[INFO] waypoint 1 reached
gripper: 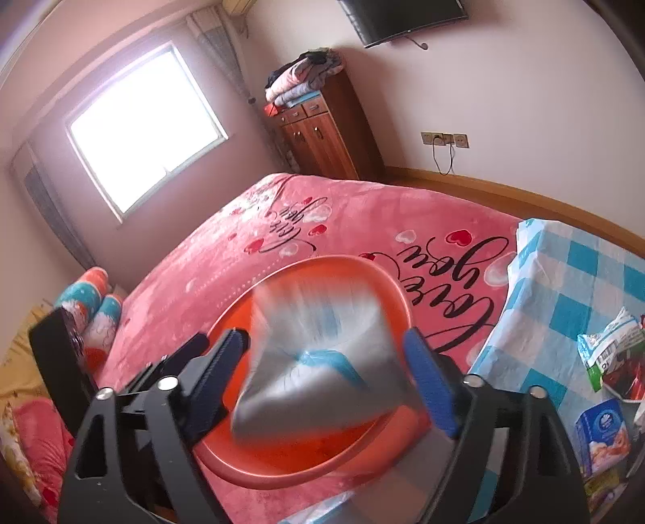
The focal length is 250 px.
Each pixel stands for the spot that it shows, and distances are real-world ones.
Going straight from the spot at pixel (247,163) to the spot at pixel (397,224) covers 2.3 m.
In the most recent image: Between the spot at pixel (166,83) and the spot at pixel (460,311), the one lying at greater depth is the spot at pixel (166,83).
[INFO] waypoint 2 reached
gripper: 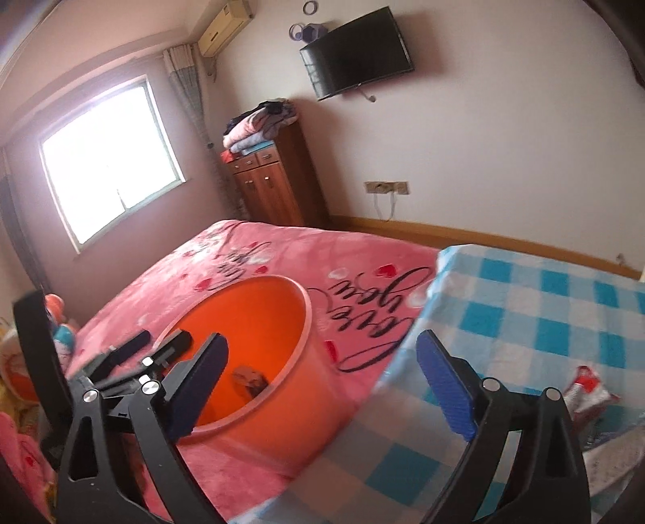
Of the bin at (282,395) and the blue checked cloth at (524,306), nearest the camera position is the bin.
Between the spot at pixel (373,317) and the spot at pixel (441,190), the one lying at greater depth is the spot at pixel (441,190).
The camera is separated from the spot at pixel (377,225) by 1.9 m.
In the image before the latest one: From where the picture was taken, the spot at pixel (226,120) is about 2.1 m away.
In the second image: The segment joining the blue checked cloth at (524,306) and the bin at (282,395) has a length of 0.3 m.
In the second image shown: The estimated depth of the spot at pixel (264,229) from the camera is 1.1 m.
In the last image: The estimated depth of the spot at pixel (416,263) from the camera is 0.6 m.
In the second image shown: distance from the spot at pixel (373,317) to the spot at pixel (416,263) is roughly 0.2 m
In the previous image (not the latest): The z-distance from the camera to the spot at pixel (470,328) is 0.3 m.
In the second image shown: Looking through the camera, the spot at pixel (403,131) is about 1.3 m away.
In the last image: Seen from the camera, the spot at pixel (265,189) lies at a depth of 2.1 m.
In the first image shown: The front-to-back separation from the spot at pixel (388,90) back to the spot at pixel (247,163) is 1.0 m.
